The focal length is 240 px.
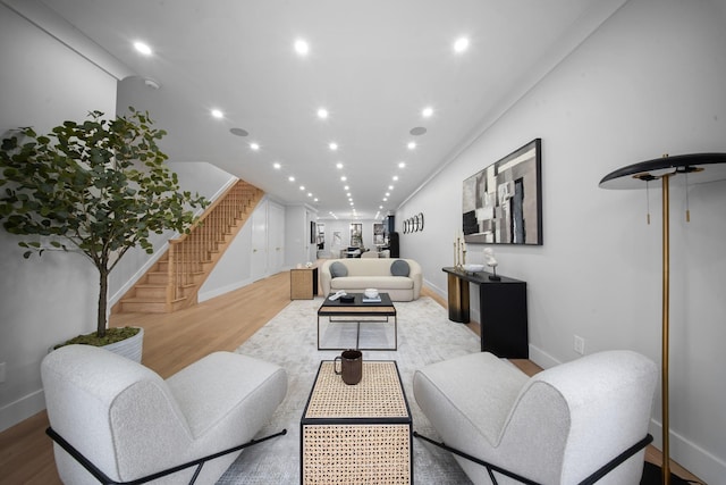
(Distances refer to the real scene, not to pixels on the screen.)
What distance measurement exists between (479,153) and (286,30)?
9.21 feet

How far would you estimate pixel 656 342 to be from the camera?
4.86ft

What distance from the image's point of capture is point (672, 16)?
55.2 inches

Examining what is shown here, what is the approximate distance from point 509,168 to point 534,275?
120 centimetres

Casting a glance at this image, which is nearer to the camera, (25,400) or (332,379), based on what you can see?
(332,379)

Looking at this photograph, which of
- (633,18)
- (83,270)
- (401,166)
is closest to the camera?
(633,18)

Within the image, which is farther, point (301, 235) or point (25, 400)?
point (301, 235)

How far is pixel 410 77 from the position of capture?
235cm

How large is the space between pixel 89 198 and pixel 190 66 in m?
1.42

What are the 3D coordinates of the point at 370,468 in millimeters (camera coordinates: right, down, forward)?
(31, 955, 1024)

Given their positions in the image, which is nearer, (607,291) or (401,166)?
(607,291)

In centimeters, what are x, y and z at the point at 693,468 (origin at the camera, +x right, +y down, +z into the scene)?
(176, 120, 129)

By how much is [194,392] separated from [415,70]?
9.53 ft

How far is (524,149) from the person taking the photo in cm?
252

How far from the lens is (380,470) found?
1.03m

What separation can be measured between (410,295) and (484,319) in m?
2.23

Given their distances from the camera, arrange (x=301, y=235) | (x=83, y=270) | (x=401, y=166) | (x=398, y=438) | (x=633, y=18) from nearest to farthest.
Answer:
1. (x=398, y=438)
2. (x=633, y=18)
3. (x=83, y=270)
4. (x=401, y=166)
5. (x=301, y=235)

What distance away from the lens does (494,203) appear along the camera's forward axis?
3.01 m

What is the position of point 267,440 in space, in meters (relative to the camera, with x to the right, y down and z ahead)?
(-0.57, 1.17, 1.44)

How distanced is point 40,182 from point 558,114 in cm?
390

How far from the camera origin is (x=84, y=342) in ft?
5.59

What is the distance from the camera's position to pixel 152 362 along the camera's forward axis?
7.89ft

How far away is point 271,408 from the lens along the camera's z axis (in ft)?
4.49
